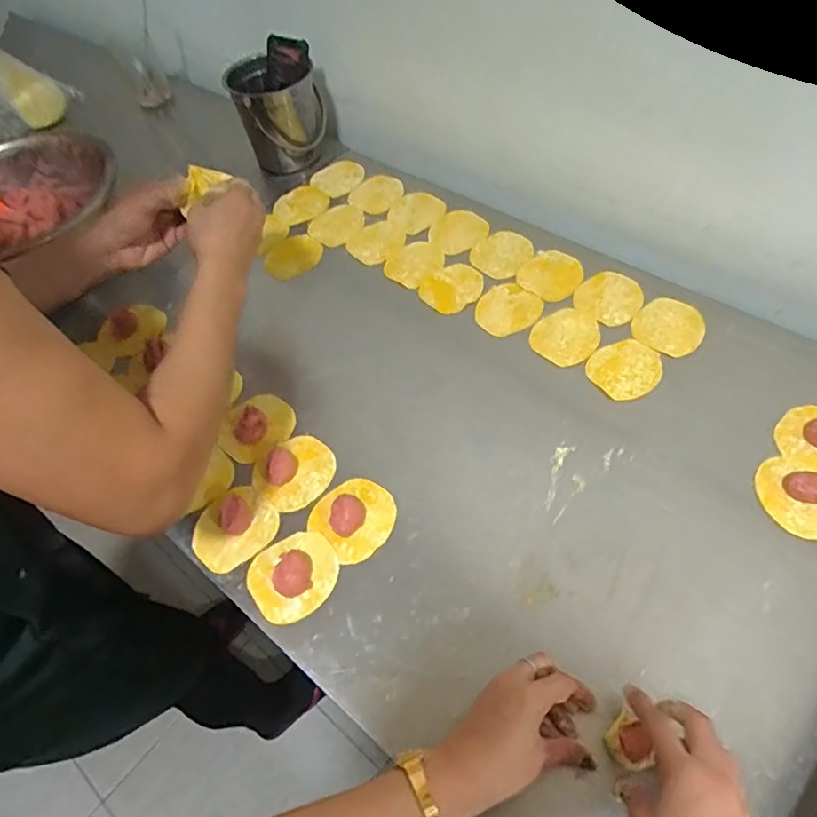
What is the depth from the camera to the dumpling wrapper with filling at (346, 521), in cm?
57.4
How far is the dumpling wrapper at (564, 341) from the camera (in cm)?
68.4
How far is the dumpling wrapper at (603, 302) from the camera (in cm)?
71.3
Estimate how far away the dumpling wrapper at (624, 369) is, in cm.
64.9
